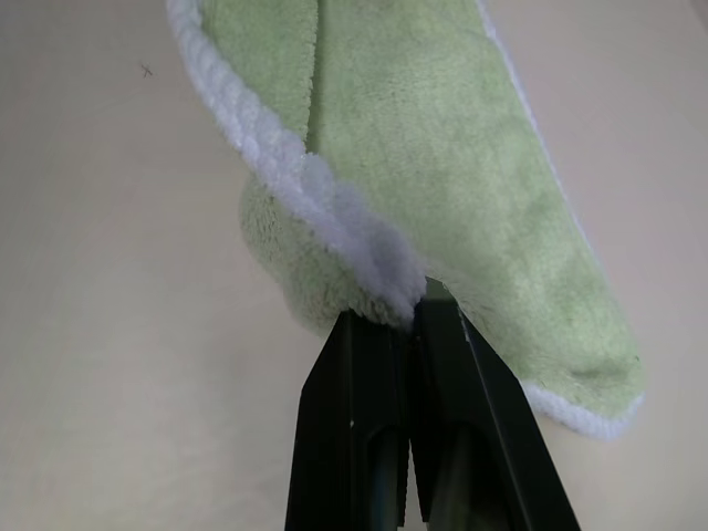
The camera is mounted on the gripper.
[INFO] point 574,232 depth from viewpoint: 7.8in
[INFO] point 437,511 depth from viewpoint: 2.6in
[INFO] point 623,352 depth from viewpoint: 7.2in
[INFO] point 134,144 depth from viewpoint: 5.8in
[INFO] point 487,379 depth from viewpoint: 2.6in
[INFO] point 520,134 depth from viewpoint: 8.0in
